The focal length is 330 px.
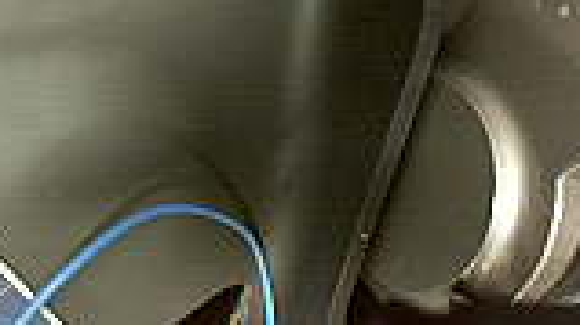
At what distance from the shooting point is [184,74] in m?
0.137

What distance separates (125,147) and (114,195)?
0.022 meters

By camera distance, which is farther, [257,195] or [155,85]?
[257,195]

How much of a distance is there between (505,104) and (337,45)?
0.070 m

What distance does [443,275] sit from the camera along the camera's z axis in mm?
125

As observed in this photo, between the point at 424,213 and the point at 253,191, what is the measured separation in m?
0.079

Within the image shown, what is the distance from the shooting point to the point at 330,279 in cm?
16.1

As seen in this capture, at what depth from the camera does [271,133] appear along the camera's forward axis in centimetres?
15.6

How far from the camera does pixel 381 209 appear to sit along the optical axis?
157 millimetres

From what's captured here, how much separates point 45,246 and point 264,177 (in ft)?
0.321

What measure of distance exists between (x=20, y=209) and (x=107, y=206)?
0.031 meters

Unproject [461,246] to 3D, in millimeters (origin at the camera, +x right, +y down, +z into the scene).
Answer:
(63, 31, 120)

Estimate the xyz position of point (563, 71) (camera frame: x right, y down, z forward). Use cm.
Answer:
(8.3, -2.8, 10.1)

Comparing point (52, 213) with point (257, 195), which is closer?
point (52, 213)

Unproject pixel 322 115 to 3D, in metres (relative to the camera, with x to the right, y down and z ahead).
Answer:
(0.015, -0.022, 0.154)

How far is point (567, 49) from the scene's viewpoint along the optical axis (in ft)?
0.332

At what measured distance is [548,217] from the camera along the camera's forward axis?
10.3cm

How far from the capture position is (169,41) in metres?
0.132

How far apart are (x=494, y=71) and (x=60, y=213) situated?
0.577 feet

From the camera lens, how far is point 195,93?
14.1 cm
